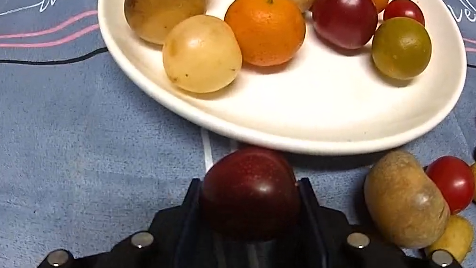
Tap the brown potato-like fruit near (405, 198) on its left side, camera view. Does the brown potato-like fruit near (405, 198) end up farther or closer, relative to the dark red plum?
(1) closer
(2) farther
(2) farther

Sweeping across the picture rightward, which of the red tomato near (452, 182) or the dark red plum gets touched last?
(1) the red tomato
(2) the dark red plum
(1) the red tomato

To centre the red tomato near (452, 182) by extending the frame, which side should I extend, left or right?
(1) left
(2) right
(2) right

